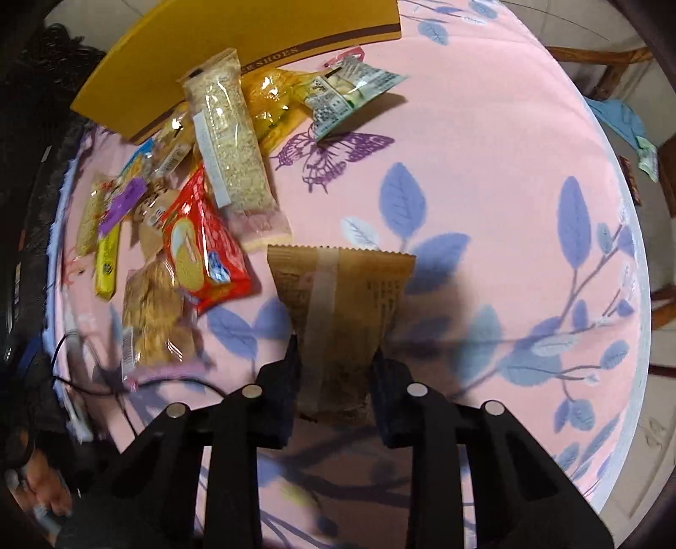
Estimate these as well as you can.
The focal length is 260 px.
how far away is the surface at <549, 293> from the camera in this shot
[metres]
Estimated at 0.107 m.
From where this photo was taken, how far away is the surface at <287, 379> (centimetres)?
8.5 cm from the camera.
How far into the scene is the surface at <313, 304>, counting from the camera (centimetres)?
Roughly 10.6 cm.
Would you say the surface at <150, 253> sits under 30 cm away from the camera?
yep
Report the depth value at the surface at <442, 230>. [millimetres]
Maybe 129 mm.
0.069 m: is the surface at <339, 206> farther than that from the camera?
yep
